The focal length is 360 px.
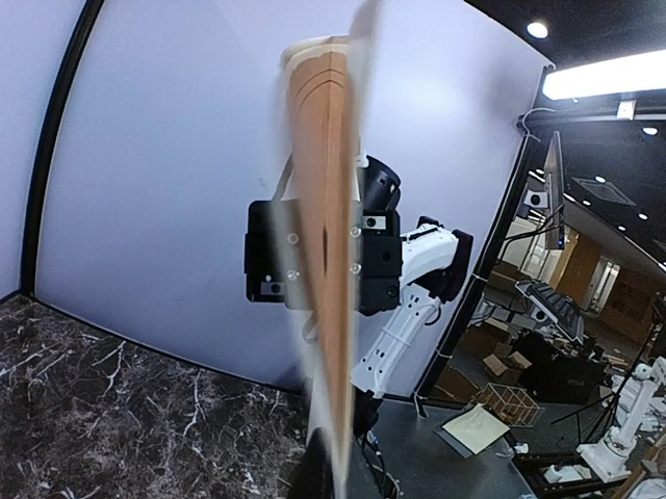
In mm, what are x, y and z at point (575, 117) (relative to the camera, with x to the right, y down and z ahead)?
(450, -237, 498)

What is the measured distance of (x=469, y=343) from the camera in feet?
11.184

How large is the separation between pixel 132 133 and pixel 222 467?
2.080ft

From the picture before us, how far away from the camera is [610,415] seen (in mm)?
2206

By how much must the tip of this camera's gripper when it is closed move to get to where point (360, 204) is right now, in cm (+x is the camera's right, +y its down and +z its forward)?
(2.7, -9.2, 19.8)

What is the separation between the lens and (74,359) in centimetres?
52.5

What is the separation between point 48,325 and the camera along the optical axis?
565mm

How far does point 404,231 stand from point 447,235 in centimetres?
20.8

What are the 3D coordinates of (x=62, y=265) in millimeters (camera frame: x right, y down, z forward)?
(-606, 34, 675)

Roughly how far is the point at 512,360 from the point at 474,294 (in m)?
2.963

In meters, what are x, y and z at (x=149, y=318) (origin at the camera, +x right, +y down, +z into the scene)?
(-0.389, 0.151, 0.722)

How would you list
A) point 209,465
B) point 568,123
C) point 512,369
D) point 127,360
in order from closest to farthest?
1. point 209,465
2. point 568,123
3. point 127,360
4. point 512,369

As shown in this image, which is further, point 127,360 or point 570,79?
point 127,360

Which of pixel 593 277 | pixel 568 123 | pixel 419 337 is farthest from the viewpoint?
pixel 593 277

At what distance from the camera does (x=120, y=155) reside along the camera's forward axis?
63.4 centimetres

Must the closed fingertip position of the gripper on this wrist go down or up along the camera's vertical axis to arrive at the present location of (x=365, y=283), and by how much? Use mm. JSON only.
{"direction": "up", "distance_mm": 33}

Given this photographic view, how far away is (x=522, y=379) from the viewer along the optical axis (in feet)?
9.786

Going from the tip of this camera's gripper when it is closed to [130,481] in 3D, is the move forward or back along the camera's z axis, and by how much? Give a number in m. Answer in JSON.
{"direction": "back", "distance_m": 0.031}

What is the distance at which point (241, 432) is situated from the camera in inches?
21.67

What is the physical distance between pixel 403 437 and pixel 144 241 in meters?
0.684

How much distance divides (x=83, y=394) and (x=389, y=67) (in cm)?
81.6

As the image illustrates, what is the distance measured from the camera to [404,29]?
2.019 feet

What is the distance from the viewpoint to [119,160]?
637mm

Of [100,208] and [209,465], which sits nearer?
[209,465]

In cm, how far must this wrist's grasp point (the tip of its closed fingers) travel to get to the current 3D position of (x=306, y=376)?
73.7

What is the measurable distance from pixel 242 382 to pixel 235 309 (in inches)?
6.10

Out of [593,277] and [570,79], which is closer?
[570,79]
